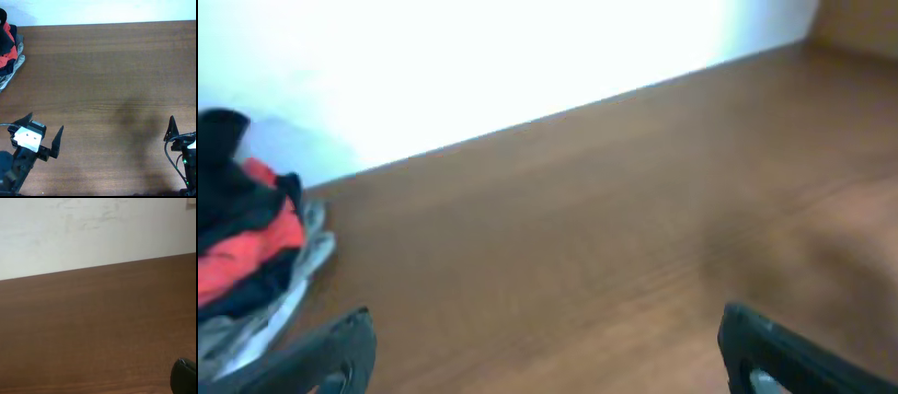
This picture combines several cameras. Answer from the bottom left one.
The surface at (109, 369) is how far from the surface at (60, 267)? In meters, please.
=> Roughly 0.388 meters.
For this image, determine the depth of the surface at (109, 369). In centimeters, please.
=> Roughly 30.5 centimeters.
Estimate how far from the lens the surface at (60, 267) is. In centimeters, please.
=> Roughly 61.9 centimeters.
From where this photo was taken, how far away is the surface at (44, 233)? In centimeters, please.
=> Roughly 56.1 centimeters.
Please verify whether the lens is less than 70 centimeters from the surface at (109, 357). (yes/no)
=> Yes.
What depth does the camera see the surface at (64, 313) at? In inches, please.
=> Roughly 17.1 inches.
